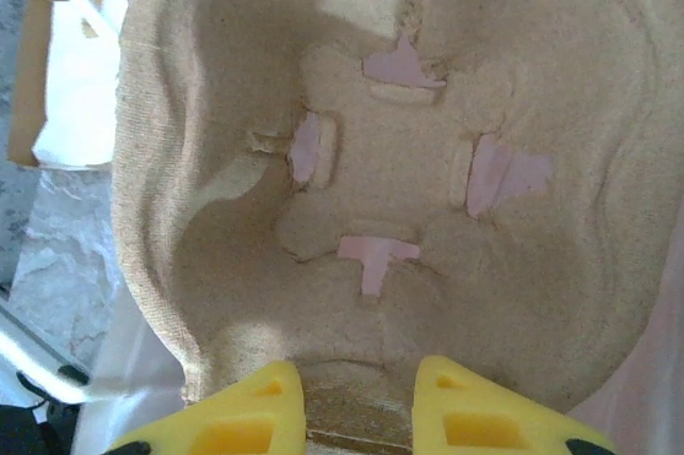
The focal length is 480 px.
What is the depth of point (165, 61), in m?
0.09
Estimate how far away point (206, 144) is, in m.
0.10
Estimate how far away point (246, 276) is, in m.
0.11
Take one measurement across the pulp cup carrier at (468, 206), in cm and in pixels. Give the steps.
True span ≈ 10.0 cm
Edge pixels: (112, 206), (677, 206)
Span in pixels = 677 - 112 = 565 px
